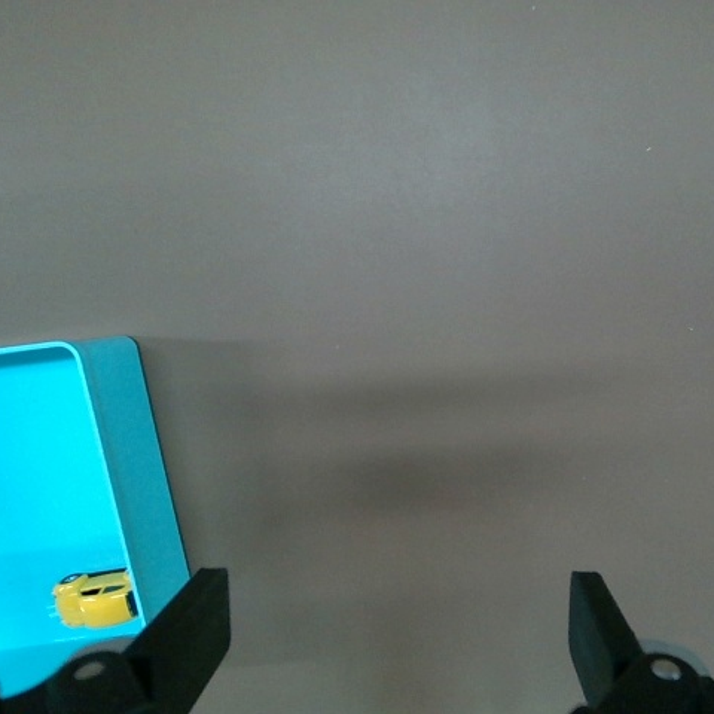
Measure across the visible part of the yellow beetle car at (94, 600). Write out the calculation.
Actual size ≈ 5.0 cm
Edges: (92, 573), (97, 626)
Apparent size = √((97 - 92)² + (626 - 573)²) = 53 px
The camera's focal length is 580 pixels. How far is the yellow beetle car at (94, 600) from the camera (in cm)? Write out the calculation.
Depth = focal length × actual size / apparent size = 580 × 5.0 / 53 = 54.7 cm
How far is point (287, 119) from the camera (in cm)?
49.9
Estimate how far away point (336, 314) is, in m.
0.53
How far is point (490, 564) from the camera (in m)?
0.58
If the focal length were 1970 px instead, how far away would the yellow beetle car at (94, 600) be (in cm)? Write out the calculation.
Depth = focal length × actual size / apparent size = 1970 × 5.0 / 53 = 185.8 cm
